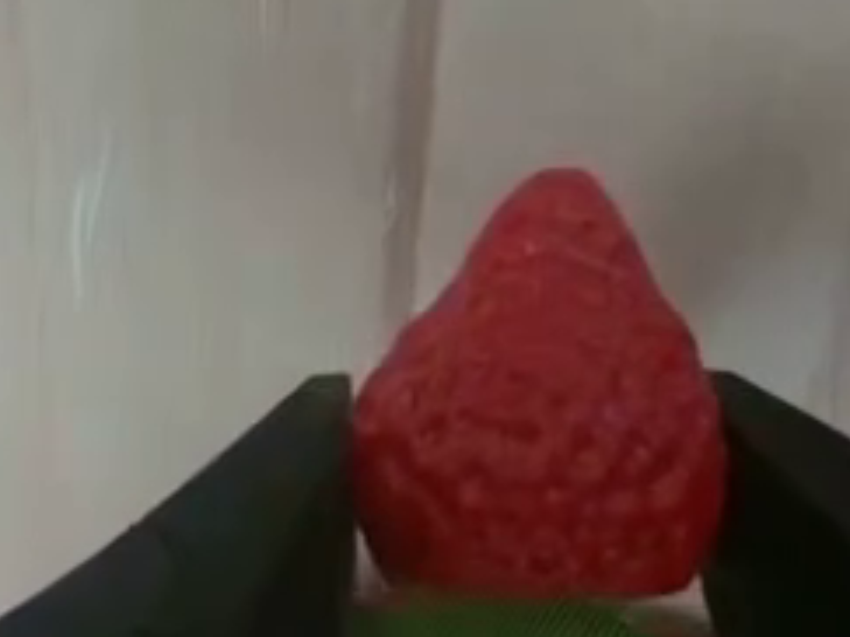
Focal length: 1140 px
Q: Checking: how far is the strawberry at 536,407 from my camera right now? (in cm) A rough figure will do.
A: 8 cm
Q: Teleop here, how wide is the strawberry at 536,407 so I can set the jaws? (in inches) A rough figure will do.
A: 1 in
